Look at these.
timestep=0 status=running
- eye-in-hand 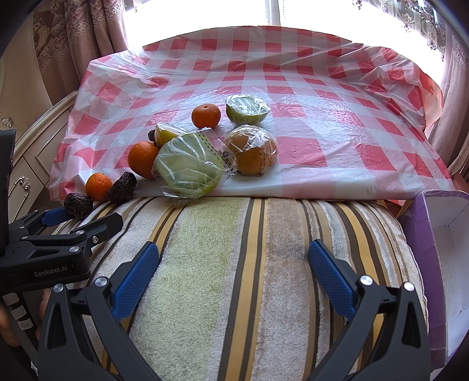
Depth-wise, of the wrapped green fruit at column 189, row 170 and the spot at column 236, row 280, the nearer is the spot at column 236, row 280.
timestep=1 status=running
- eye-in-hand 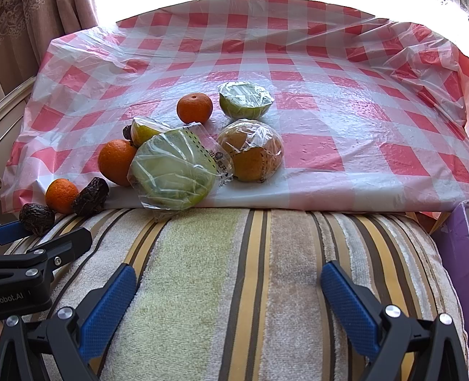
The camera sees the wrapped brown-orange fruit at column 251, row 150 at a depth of 17.1 cm.
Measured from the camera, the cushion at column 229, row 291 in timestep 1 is 9.6 cm away.
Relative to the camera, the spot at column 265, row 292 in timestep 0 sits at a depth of 8.4 cm.
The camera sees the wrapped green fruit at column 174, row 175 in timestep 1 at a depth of 15.0 cm.
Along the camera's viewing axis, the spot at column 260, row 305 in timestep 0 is 8.0 cm out.
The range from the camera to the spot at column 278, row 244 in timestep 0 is 10.7 cm.
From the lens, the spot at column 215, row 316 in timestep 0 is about 7.5 cm away.
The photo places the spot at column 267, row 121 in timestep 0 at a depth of 25.0 cm.
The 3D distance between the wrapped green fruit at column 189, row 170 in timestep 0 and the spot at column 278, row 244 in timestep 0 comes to 9.4 cm.
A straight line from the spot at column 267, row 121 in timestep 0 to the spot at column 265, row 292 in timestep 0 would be 23.2 cm long.
